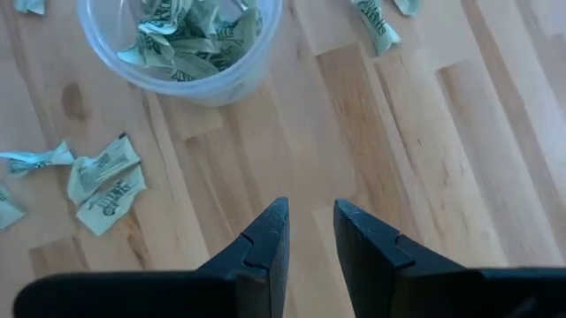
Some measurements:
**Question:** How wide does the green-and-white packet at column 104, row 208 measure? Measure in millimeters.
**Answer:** roughly 23 millimetres

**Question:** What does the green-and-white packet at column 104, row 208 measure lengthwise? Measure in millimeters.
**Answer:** roughly 59 millimetres

